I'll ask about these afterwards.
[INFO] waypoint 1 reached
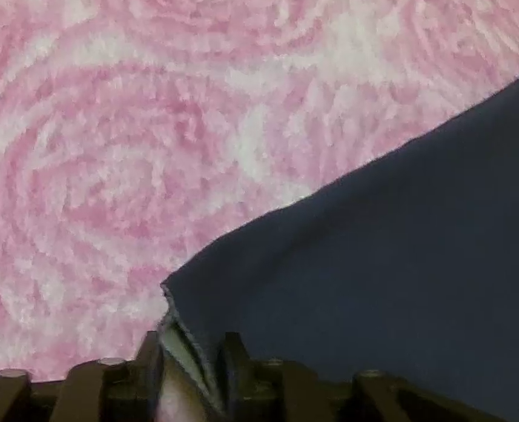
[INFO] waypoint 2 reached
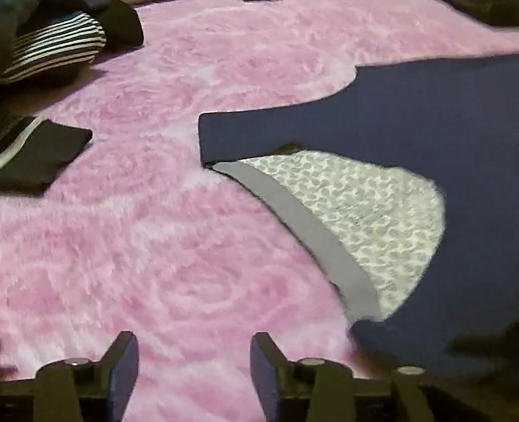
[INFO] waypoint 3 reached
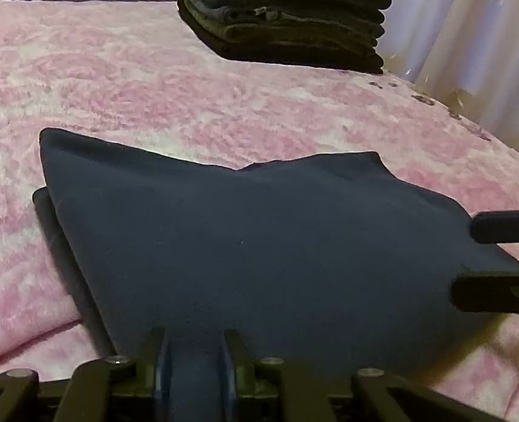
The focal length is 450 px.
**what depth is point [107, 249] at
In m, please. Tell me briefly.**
In camera coordinates, point [107, 249] has a depth of 0.191 m.

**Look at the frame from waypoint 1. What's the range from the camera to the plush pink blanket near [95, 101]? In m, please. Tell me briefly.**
The range from the camera to the plush pink blanket near [95, 101] is 0.195 m.

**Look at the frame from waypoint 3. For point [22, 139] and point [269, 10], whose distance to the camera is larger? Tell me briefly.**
Of point [22, 139] and point [269, 10], the one farther from the camera is point [269, 10].

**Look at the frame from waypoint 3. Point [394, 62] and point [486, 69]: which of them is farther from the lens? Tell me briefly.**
Of the pair point [394, 62] and point [486, 69], the one farther out is point [394, 62].

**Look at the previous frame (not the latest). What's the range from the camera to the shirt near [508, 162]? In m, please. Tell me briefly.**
The z-distance from the camera to the shirt near [508, 162] is 0.355 m.

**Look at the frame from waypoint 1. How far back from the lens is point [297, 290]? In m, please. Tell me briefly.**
Point [297, 290] sits 0.192 m from the camera.

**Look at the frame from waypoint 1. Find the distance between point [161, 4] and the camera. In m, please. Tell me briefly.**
Point [161, 4] is at a depth of 0.222 m.

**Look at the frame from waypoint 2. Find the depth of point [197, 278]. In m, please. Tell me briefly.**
From the lens, point [197, 278] is about 0.256 m away.

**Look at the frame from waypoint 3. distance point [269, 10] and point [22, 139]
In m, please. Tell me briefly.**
As the crow flies, point [269, 10] to point [22, 139] is 0.479 m.

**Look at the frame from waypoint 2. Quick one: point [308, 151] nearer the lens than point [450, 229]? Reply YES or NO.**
NO

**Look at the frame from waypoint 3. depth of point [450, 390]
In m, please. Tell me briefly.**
Point [450, 390] is at a depth of 0.225 m.

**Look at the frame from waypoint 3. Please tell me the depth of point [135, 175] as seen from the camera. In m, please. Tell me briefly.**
The range from the camera to point [135, 175] is 0.247 m.

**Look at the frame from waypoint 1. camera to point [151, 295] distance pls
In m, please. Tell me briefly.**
From where the picture was taken, point [151, 295] is about 0.173 m away.

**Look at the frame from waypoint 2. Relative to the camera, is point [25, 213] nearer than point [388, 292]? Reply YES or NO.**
NO

